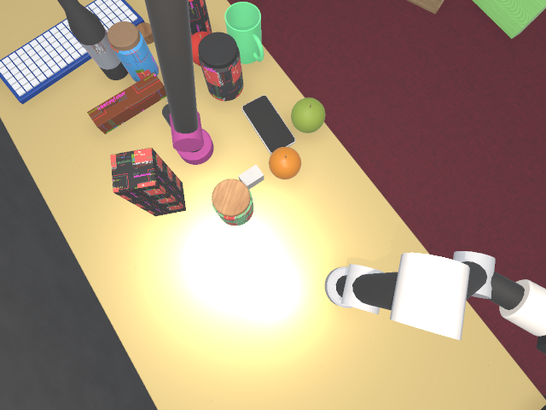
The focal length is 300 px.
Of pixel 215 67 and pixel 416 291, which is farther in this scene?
pixel 215 67

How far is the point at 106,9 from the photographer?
0.78 m

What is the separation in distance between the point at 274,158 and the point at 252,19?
1.162ft

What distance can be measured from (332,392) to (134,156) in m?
0.57

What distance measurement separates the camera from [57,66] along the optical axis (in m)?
0.74

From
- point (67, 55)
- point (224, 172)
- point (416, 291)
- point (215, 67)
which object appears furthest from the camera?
point (67, 55)

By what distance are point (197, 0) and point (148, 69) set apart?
187mm

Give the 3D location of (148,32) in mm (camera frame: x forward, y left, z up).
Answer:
(753, 309, 425)

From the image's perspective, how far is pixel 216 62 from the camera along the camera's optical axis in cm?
61.6

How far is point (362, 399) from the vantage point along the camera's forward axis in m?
0.59

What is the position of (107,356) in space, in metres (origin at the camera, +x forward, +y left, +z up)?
(0.706, 0.385, -0.351)

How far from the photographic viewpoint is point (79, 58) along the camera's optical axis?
746mm

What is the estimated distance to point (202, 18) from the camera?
710mm

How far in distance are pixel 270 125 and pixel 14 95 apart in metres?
0.61

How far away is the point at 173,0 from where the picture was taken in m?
0.32

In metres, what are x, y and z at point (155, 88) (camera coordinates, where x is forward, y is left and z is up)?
(0.705, 0.271, 0.269)

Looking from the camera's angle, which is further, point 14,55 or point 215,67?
point 14,55

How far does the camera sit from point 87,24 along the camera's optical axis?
23.70 inches

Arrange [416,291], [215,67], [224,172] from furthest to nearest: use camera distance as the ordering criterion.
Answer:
[224,172], [215,67], [416,291]

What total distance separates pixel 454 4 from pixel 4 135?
236.3cm

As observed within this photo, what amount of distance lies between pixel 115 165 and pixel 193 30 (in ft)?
1.41

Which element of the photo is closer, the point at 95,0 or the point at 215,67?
the point at 215,67

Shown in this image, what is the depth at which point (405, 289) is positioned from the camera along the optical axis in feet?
0.94
